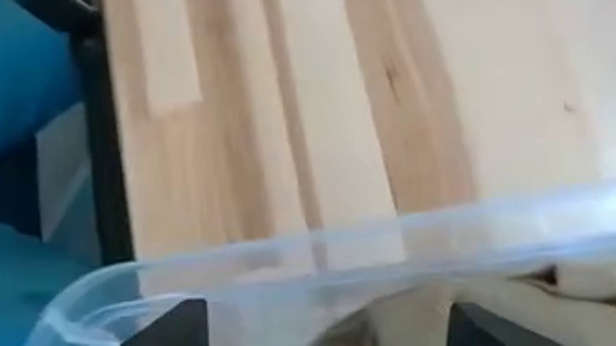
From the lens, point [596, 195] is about 25.9 cm away.
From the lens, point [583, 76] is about 27.4 cm away.
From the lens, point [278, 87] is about 31.9 cm away.
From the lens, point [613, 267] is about 23.9 cm away.
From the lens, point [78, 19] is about 35.0 cm away.
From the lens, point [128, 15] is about 36.3 cm away.
